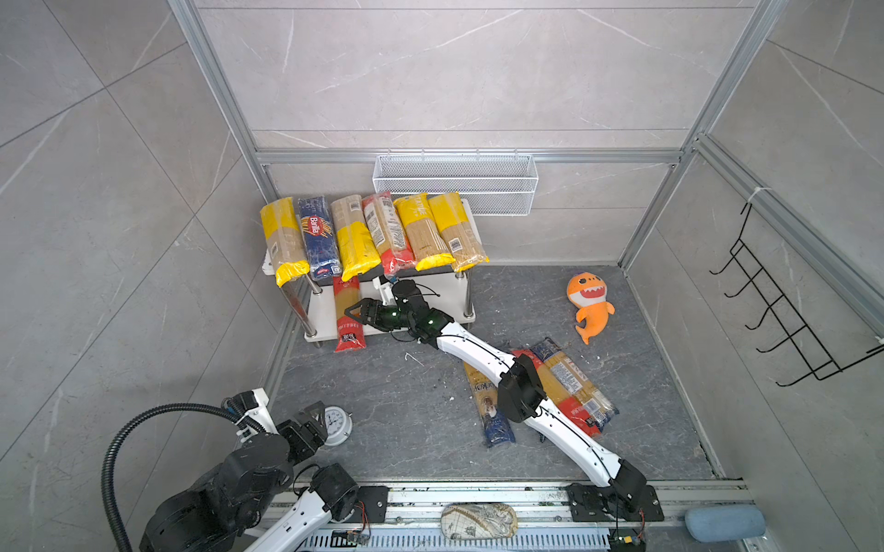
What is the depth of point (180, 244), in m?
0.699
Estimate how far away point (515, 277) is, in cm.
119.9
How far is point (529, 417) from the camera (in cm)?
69.8
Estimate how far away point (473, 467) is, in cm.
80.3
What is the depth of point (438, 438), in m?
0.845
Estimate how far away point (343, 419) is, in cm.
83.0
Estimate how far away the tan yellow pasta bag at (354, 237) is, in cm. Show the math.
Edge pixels: (336, 241), (372, 233)
Physical size ≈ 8.4 cm
Size in pixels = √((372 - 336)² + (241 - 233)²) = 37 px
Focal length ≈ 340 px
Depth = focal length · physical size / size in pixels = 340 · 8.4 / 37 = 77.2 cm
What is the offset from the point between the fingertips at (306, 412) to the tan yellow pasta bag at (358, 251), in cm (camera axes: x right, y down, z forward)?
7.1, -31.5, 9.7
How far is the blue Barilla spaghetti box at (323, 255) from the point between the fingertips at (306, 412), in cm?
31.6
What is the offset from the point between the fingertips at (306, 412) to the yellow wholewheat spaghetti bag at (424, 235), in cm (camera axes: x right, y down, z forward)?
21.3, -35.6, 13.1
